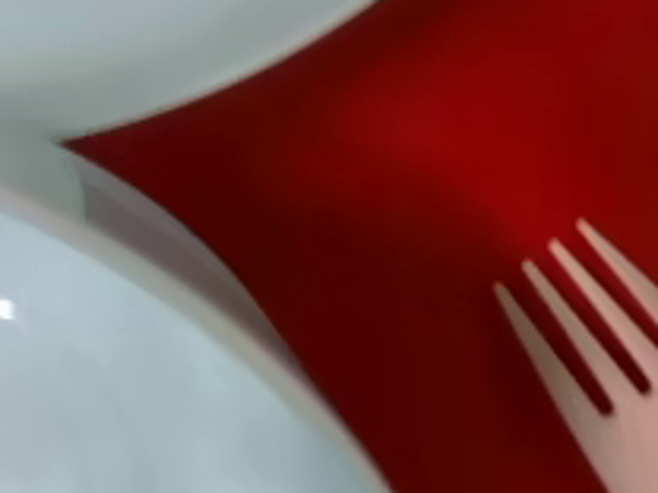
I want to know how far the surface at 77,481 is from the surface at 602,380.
Approx. 71 mm
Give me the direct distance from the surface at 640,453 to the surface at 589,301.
Approx. 23 mm
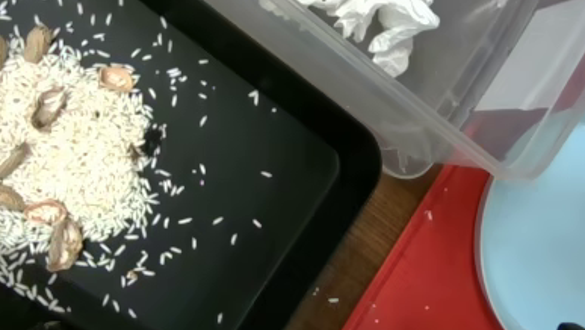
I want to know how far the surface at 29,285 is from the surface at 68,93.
Approx. 104 mm
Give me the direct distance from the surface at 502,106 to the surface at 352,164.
Approx. 91 mm
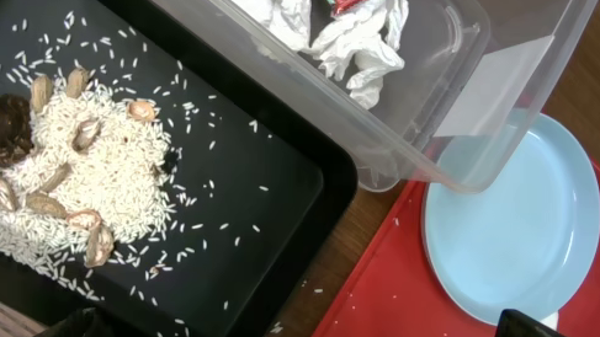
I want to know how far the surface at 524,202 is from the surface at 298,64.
Approx. 269 mm
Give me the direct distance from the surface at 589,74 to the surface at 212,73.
Approx. 361 mm
